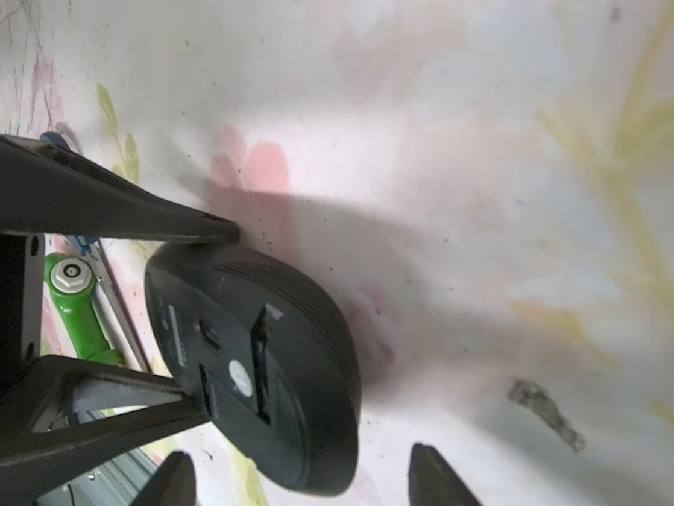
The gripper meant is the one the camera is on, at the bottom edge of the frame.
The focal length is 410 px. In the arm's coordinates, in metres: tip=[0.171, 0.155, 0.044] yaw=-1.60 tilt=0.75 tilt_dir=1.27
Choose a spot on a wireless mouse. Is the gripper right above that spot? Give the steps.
Wireless mouse: pixel (301, 351)
Where the gripper would land: (328, 446)
Error right in the picture ≈ -0.008 m
Error up in the picture ≈ 0.024 m
Picture right, in the arm's axes = (cos(yaw), sin(yaw)) = (cos(-1.60), sin(-1.60)) = (-0.029, -1.000)
Picture up, in the arm's axes = (-sin(yaw), cos(yaw)) = (1.000, -0.029)
Move = error right × picture right + error up × picture up = -0.008 × (-0.029, -1.000) + 0.024 × (1.000, -0.029) = (0.024, 0.007) m
Goal = tip + move = (0.171, 0.155) + (0.024, 0.007) = (0.195, 0.162) m
Distance to move = √(0.024² + 0.007²) = 0.025 m
Lined up (within 0.02 m)? 0.025 ≥ 0.02, so no
